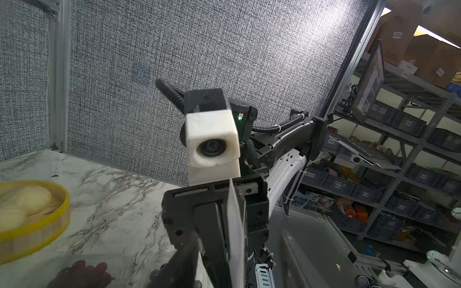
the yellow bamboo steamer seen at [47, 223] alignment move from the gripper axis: left: 373 mm and down: 181 mm
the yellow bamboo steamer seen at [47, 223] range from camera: 317 mm
